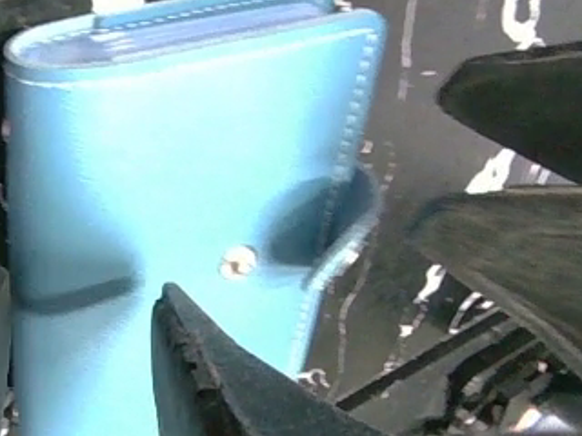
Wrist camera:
From the lens, point [521, 37] is about 9.9 inches away.
From the lens, point [33, 111] is about 4.8 inches away.
From the lens, point [399, 62] is about 8.4 inches away.
From the lens, point [90, 26] is about 5.3 inches away.
From the lens, point [202, 322] is about 4.6 inches away.
